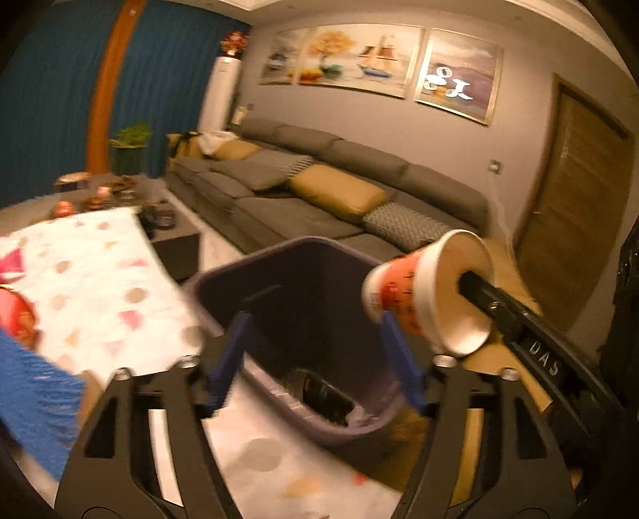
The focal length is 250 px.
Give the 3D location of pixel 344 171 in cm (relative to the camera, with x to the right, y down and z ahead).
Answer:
(21.5, -63.9, 179.7)

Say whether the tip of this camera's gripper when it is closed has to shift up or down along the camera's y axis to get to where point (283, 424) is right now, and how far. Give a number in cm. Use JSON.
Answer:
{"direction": "down", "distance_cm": 9.9}

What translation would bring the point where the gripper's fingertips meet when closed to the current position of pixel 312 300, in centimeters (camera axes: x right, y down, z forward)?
(-0.5, 3.7, 24.5)

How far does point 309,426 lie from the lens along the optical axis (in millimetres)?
119

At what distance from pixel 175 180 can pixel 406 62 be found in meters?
2.345

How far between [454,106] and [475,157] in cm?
41.7

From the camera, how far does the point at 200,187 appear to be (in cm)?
165.5

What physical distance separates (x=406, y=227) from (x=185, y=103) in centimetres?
299.6

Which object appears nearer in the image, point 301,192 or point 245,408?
point 245,408

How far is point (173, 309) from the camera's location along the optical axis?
0.226 m

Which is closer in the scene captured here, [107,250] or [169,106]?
[107,250]

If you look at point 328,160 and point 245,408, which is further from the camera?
point 328,160

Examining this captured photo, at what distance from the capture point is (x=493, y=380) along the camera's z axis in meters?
0.061

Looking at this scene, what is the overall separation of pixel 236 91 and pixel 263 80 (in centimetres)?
56.1

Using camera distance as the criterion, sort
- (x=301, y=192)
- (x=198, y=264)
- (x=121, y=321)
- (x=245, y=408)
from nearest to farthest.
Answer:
1. (x=245, y=408)
2. (x=121, y=321)
3. (x=198, y=264)
4. (x=301, y=192)

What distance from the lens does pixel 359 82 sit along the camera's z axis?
5.643ft

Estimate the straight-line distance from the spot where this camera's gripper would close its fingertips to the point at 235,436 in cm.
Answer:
11.6

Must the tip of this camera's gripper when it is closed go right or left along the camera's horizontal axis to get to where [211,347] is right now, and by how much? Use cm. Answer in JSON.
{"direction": "left", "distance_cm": 4.1}

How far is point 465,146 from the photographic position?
138.1 cm

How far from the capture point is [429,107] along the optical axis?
145.4 centimetres

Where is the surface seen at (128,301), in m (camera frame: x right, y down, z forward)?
(-0.208, 0.052, 0.207)

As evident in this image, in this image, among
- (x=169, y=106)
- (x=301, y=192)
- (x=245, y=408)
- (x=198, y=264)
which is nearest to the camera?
(x=245, y=408)

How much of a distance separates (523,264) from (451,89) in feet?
4.696

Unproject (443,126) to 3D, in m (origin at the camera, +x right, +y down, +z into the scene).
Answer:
(0.934, -0.937, 1.433)

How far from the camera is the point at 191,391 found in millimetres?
61

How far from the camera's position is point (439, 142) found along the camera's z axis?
149.1 centimetres

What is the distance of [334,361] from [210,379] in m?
0.344
